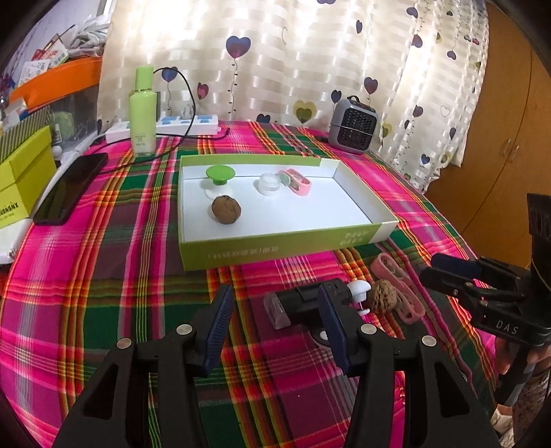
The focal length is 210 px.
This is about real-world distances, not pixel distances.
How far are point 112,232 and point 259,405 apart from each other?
0.20 meters

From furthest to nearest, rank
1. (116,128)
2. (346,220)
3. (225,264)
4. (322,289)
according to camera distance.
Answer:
(116,128) > (346,220) > (225,264) > (322,289)

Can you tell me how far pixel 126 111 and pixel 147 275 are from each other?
51.6cm

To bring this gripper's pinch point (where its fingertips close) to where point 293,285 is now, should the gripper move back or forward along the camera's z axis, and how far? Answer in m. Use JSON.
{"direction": "forward", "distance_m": 0.047}

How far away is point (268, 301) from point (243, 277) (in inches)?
1.45

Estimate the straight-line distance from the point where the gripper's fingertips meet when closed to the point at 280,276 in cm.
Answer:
5.1

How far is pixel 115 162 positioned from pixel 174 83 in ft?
1.03

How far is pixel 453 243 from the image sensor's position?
29.7 cm

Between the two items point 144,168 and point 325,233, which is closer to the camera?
point 325,233

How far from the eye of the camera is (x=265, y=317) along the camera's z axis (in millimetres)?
151

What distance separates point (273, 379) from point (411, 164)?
105.0 cm

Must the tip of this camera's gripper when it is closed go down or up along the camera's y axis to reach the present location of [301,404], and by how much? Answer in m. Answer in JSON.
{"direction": "down", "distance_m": 0.078}

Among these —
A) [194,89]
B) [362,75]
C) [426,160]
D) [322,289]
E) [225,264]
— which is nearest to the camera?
[322,289]

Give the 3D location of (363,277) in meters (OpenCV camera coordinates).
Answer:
(0.090, 0.044, 0.199)

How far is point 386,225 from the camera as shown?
0.22 meters

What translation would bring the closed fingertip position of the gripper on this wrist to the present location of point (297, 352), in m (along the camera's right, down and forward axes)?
(0.016, 0.050, 0.005)

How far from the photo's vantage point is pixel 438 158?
0.73 metres

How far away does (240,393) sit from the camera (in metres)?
0.11

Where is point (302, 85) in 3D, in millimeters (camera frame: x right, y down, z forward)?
(78, -432, 506)

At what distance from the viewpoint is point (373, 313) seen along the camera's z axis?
170 mm

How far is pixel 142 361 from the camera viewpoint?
0.189 feet

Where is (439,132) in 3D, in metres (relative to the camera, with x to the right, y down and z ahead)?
(0.731, -0.453, 0.647)

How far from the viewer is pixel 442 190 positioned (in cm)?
83.5

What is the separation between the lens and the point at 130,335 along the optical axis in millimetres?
113

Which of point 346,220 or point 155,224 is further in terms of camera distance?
point 346,220

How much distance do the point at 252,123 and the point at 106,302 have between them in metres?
0.52

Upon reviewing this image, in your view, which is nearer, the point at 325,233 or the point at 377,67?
the point at 325,233
